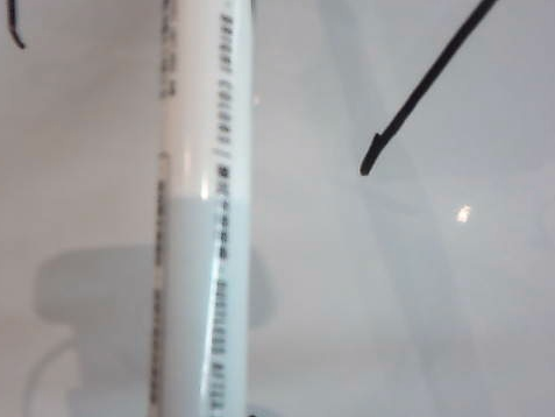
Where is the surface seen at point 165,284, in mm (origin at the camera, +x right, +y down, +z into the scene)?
(-17, 12, 80)

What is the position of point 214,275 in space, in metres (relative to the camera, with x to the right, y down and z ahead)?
(-0.010, 0.010, 0.080)

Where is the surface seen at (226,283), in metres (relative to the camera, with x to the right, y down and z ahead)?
(-0.008, 0.012, 0.081)

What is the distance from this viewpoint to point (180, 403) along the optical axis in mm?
77

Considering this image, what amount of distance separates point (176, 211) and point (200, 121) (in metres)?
0.014

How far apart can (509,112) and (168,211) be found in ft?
0.977

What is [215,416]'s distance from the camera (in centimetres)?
7.8

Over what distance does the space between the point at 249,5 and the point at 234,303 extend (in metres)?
0.049

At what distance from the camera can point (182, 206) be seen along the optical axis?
0.080 metres

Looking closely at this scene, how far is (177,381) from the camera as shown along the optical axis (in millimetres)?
77

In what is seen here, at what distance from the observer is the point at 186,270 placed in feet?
0.260

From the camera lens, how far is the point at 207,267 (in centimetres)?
8.0

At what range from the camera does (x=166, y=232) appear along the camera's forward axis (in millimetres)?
80

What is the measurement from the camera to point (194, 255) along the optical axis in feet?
0.261

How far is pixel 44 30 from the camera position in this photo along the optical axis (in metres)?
0.333
